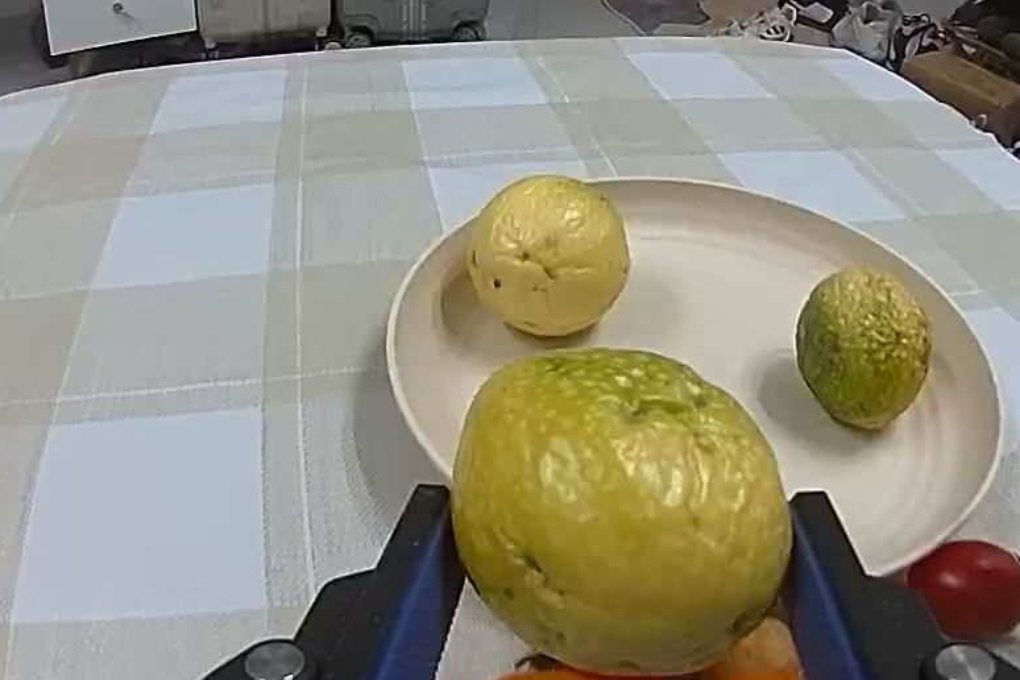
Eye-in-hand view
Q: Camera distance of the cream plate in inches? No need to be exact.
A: The depth is 13 in.
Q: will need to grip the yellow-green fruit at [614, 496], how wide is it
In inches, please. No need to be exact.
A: I'd put it at 2 in.
